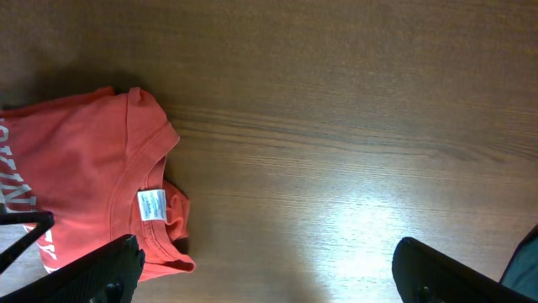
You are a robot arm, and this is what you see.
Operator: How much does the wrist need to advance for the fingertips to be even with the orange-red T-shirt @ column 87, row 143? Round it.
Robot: Something like 7 in.
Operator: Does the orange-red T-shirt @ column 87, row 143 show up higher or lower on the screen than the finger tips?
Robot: In the picture, the orange-red T-shirt @ column 87, row 143 appears higher than the finger tips.
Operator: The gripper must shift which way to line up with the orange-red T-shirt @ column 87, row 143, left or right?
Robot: I'd say left.
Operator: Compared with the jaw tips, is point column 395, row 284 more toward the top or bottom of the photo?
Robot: Point column 395, row 284 is nearer the bottom of the photo than the jaw tips.
